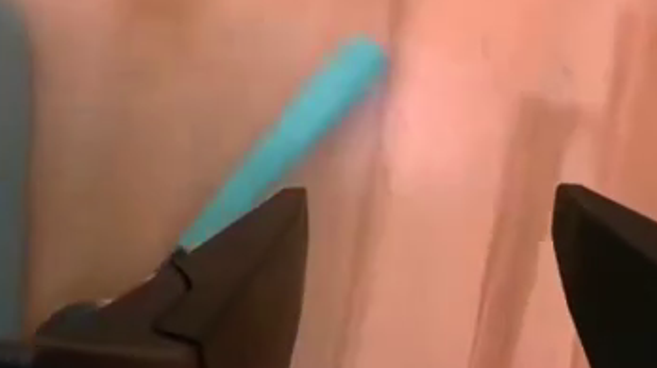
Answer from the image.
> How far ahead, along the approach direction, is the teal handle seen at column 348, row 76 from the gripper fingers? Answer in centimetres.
It's 14.2 centimeters.
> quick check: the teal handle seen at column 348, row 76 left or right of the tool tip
Left, I think.
